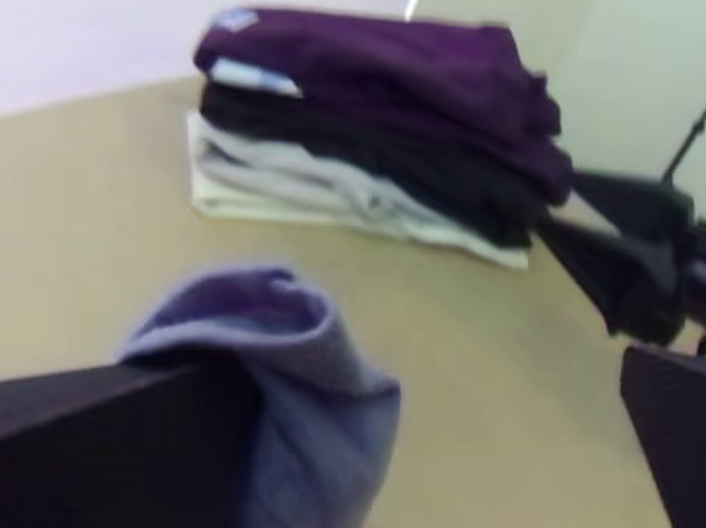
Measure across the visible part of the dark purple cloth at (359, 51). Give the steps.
True size ~ 31.3 cm
Edge pixels: (244, 9), (559, 125)
Size in the image = sqrt((559 - 244)**2 + (125 - 9)**2) = 336 px
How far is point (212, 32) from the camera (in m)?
0.452
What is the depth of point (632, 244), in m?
0.358
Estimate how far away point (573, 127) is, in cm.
205.4
